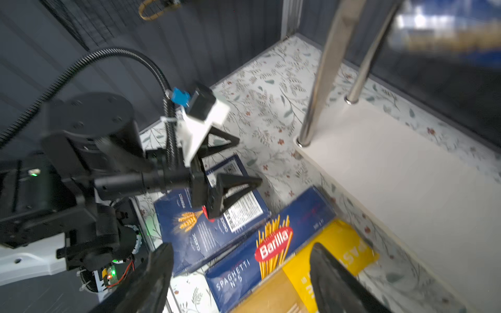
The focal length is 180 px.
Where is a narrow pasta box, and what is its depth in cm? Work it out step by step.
Pixel: (274, 244)
Edges: (213, 294), (325, 199)
Apparent size = sqrt((325 - 213)^2 + (294 - 199)^2) = 147 px
Actual size: about 26.3 cm
Distance from the camera = focal length * actual size / apparent size = 180 * 26.3 / 147 = 32.2 cm
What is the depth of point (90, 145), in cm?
15.0
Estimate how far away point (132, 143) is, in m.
0.177
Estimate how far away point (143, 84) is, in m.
0.499
